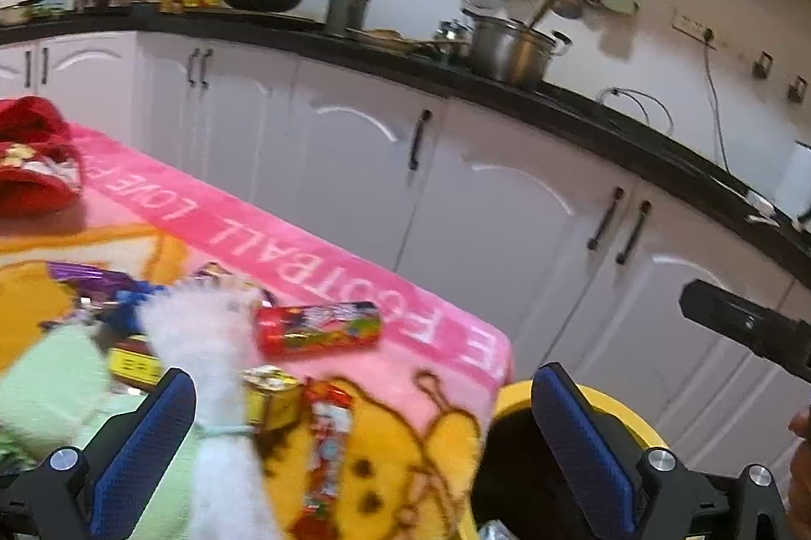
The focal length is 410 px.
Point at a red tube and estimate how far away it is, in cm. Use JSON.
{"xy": [317, 329], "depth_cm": 28.0}
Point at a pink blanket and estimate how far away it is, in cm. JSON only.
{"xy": [413, 335], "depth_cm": 33.4}
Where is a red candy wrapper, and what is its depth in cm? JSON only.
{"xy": [323, 466], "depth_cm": 19.7}
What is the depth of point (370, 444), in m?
0.234
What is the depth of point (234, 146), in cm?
112.6
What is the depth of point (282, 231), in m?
0.431
